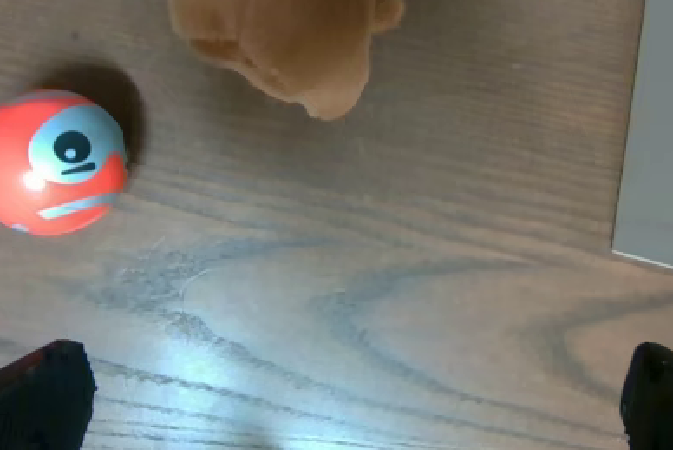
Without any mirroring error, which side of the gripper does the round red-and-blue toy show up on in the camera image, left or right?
left
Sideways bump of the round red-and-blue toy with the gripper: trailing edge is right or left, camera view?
right
